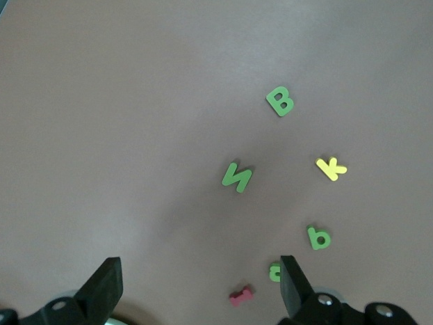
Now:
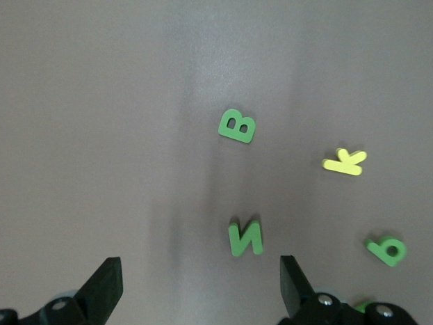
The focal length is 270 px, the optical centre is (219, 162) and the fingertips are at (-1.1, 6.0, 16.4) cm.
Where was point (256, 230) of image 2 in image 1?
[247, 176]
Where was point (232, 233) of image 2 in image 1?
[230, 168]
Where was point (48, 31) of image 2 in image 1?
out of view
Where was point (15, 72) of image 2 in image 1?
out of view
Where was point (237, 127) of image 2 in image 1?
[280, 102]
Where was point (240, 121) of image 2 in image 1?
[285, 99]
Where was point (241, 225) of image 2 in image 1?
[239, 167]
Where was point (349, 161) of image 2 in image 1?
[334, 169]
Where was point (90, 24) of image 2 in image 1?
out of view
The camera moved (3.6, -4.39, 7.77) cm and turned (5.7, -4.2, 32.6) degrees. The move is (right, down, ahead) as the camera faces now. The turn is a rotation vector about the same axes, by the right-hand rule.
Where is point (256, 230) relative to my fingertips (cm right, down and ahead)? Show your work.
Match in image 1: (247, 176)
Lens distortion: small
With the camera's turn undone = (247, 176) rotated by (-5.7, 4.2, -32.6) degrees = (277, 179)
Shift in y = 179 − 230 = -51 px
Pixels from centre = 179 − 162 = 17 px
Depth = (focal length × move down − pixels from centre × move ahead) / shift = (270 × (-4.39) − 17 × 7.77) / (-51) = (-1185.3 − 132.09) / (-51) = -1317.39 / (-51) = 25.8 cm
Right of the camera = (x − centre x) × depth / focal length = (256 − 219) × 25.8 / 270 = 3.5 cm
Down from the camera = (y − centre y) × depth / focal length = (230 − 162) × 25.8 / 270 = 6.5 cm
Offset = (right, down, depth) − fingertips = (3.5, 6.5, 25.8) − (-1.1, 6.0, 16.4) = (4.6, 0.5, 9.4) cm
Between the fingers? no
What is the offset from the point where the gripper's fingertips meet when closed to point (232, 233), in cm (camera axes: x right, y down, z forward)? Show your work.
Match in image 1: (230, 168)
Lens distortion: small
With the camera's turn undone = (230, 168) rotated by (-5.7, 4.2, -32.6) degrees = (258, 181)
Shift in y = 181 − 233 = -52 px
Pixels from centre = 181 − 162 = 19 px
Depth = (focal length × move down − pixels from centre × move ahead) / shift = (270 × (-4.39) − 19 × 7.77) / (-52) = (-1185.3 − 147.63) / (-52) = -1332.93 / (-52) = 25.6 cm
Right of the camera = (x − centre x) × depth / focal length = (232 − 219) × 25.6 / 270 = 1.2 cm
Down from the camera = (y − centre y) × depth / focal length = (233 − 162) × 25.6 / 270 = 6.7 cm
Offset = (right, down, depth) − fingertips = (1.2, 6.7, 25.6) − (-1.1, 6.0, 16.4) = (2.3, 0.7, 9.2) cm
Between the fingers? no
